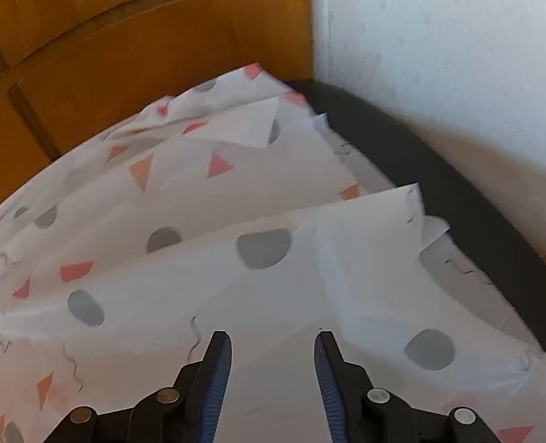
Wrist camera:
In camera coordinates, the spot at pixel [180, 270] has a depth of 0.166 metres.
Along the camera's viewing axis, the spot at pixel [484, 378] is 0.127 metres out.
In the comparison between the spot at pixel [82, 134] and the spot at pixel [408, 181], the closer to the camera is the spot at pixel [408, 181].
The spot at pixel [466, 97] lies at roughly 0.238 metres from the camera.
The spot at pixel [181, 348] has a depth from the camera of 0.173 metres.
